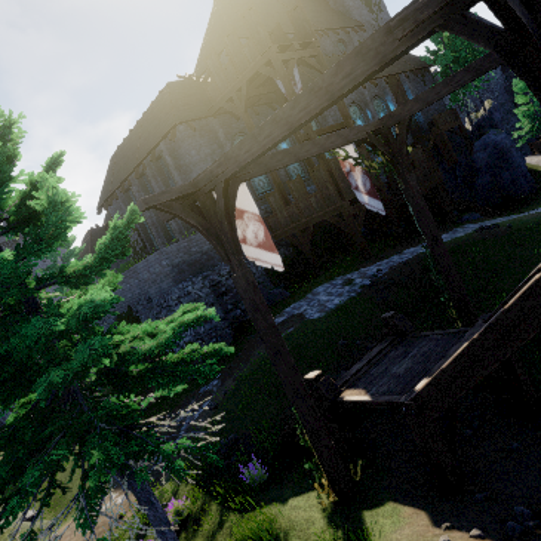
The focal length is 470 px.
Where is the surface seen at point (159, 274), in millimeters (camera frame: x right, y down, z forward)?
(-5482, 88, 24531)

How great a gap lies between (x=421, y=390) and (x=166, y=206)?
541 cm

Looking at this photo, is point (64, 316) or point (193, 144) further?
point (193, 144)

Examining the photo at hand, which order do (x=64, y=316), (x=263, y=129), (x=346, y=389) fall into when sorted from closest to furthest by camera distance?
(x=263, y=129) < (x=64, y=316) < (x=346, y=389)

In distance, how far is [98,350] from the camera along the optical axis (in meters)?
6.71

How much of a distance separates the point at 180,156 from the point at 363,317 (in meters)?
15.9

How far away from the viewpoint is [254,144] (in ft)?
22.9

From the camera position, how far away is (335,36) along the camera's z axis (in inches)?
1561

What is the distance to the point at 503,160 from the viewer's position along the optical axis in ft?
119

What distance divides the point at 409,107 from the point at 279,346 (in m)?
6.61

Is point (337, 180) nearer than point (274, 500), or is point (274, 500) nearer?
point (274, 500)

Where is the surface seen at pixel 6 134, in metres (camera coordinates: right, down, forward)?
(-4.49, -2.39, 8.40)

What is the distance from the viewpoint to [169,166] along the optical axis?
28.6m

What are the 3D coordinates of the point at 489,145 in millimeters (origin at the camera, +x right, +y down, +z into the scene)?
(17629, -10077, 35961)

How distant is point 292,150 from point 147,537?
33.0 feet

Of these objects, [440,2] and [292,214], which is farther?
[292,214]

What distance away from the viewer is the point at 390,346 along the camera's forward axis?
12060 mm

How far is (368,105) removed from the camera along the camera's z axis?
35028 millimetres

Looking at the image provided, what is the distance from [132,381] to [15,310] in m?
2.41

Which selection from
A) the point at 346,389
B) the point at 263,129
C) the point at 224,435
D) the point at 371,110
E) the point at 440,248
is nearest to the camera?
the point at 263,129

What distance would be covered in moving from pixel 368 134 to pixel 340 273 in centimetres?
1084

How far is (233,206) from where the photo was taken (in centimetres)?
894

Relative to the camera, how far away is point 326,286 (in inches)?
813
